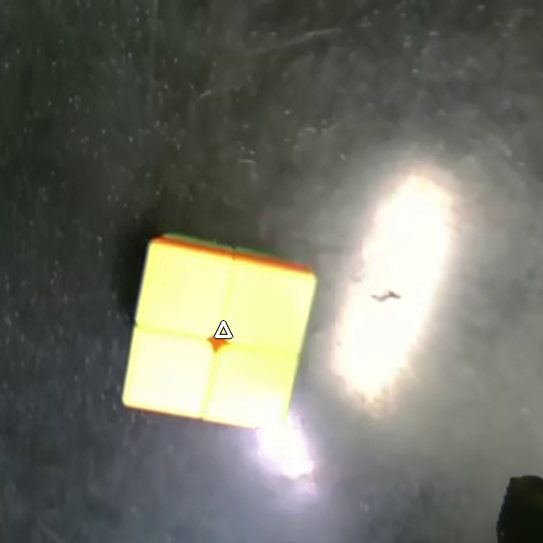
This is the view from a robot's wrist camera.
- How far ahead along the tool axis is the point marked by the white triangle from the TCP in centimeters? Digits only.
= 7.3
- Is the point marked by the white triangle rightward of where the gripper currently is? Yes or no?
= No.
